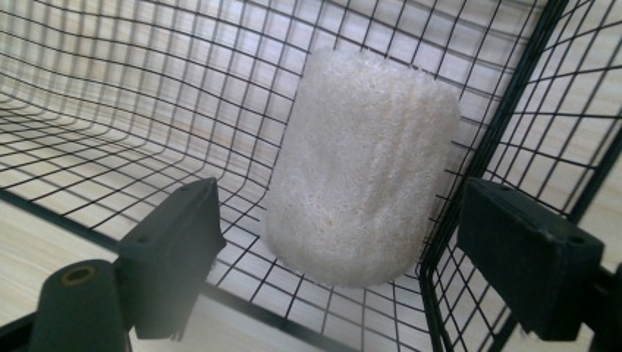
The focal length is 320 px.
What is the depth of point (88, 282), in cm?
5.6
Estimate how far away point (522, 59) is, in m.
0.138
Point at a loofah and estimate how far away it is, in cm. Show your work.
Location: (357, 172)
Edge pixels: (282, 150), (433, 192)
Apparent span = sqrt((433 - 282)**2 + (192 - 150)**2) = 157 px
True span ~ 5.6 cm
Distance = focal length * true span / apparent span = 320 * 5.6 / 157 = 11.4 cm
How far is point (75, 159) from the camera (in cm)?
21.0
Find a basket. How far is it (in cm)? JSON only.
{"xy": [147, 84], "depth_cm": 18.6}
